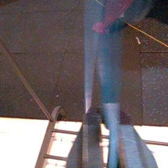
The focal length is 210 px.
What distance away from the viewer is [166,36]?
1.231 meters

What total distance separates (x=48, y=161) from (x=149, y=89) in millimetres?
584

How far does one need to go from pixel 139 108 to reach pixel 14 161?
1.999ft

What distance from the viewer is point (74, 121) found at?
0.988 m

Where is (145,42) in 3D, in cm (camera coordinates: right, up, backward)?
(36.5, 24.2, -121.9)

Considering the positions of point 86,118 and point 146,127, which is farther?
point 146,127

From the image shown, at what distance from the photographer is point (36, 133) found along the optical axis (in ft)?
3.174

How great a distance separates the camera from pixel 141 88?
3.402 ft

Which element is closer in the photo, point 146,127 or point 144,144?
point 144,144

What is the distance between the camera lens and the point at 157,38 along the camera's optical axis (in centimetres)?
122.6

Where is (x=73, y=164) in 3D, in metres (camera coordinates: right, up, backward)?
(-0.003, -0.027, -0.069)

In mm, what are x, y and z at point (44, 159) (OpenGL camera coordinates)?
(-149, -283, -779)

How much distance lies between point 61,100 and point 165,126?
512 millimetres

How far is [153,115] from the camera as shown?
94.0 cm

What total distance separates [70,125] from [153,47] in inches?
25.68

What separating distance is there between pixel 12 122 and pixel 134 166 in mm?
1033

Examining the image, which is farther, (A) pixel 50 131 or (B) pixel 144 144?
(A) pixel 50 131

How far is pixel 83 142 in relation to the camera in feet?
0.258

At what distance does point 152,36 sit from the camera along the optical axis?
1.244 meters

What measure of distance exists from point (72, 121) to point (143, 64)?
1.630 feet
